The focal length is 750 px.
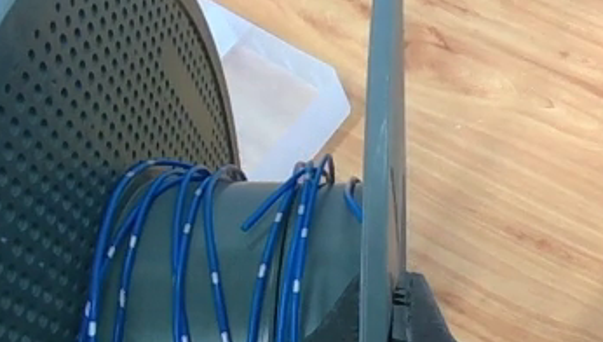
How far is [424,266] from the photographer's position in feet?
1.906

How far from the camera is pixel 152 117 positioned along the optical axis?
17.9cm

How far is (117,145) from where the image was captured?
16.5cm

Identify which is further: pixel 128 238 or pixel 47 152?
pixel 128 238

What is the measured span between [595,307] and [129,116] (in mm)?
450

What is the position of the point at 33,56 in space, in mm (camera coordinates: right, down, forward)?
(-45, -20, 138)

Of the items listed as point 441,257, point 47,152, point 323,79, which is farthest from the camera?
point 323,79

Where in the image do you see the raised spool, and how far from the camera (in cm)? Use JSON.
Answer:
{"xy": [40, 178], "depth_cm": 14.0}

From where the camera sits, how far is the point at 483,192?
1.946 ft

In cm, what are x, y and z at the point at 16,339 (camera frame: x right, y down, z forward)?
(-4.7, 2.8, 13.3)

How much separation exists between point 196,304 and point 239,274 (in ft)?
0.034

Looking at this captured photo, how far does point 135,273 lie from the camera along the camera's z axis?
160mm

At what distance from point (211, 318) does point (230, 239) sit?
0.055 ft

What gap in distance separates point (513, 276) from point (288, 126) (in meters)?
0.241

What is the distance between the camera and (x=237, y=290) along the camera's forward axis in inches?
6.13

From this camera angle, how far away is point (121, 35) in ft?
0.544

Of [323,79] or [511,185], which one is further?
[323,79]

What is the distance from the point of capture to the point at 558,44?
63.4 cm
